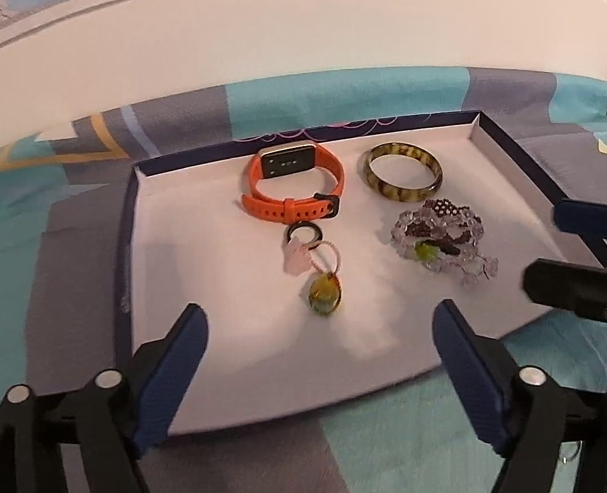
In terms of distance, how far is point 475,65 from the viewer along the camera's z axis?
32.5 cm

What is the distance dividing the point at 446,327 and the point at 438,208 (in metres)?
0.133

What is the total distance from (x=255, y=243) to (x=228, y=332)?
0.201 feet

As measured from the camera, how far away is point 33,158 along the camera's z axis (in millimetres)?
245

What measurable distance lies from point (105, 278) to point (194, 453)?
12.4 cm

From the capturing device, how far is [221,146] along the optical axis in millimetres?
239

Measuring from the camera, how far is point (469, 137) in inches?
11.45

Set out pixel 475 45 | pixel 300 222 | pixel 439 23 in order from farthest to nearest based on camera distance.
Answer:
1. pixel 475 45
2. pixel 439 23
3. pixel 300 222

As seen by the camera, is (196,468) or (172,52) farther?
(172,52)

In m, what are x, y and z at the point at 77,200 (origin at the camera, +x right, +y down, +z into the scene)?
(-0.186, -0.033, 0.245)

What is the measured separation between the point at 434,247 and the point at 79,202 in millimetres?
265

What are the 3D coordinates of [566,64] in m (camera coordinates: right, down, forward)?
(0.377, -0.251, 0.346)

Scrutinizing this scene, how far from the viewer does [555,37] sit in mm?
311

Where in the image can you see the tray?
[133,246]

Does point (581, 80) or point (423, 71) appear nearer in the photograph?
point (423, 71)

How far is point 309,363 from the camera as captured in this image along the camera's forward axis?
0.171 m

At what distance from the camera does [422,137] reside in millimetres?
277

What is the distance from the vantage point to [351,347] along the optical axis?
0.576ft
